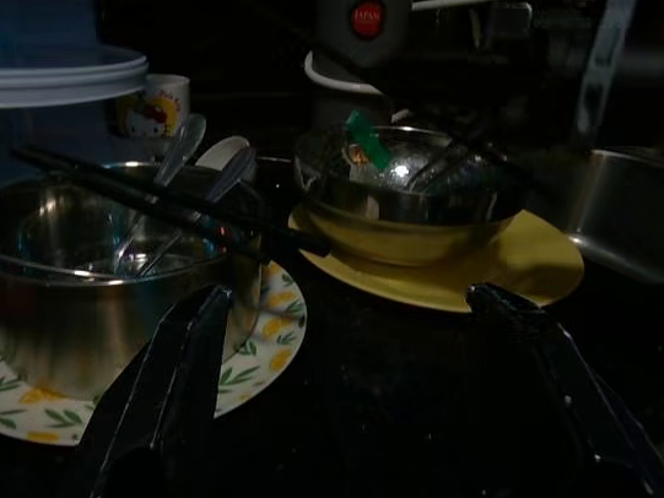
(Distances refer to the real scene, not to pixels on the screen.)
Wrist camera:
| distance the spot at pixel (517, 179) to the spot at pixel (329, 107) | 0.339 m |
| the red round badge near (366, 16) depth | 0.571 m |
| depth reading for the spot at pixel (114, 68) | 0.397 m |
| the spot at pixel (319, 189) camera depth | 0.329 m |
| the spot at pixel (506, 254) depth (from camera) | 0.376 m |
